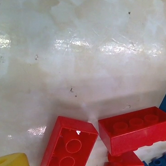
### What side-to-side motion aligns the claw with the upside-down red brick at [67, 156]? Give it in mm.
My estimate is 34 millimetres to the left.

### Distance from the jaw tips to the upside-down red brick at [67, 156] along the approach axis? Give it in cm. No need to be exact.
4 centimetres forward.

